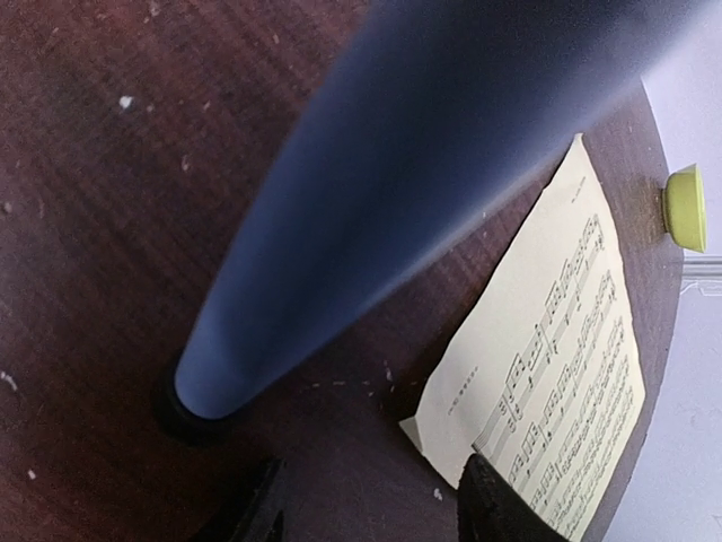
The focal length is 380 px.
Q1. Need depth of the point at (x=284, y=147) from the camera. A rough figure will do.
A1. 9 centimetres

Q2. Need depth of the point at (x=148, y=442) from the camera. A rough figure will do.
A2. 7 centimetres

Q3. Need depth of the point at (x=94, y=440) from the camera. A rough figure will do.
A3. 7 centimetres

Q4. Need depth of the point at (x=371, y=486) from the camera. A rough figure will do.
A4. 11 centimetres

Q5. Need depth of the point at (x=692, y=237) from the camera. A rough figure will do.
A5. 33 centimetres

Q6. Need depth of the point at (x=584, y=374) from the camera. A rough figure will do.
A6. 21 centimetres

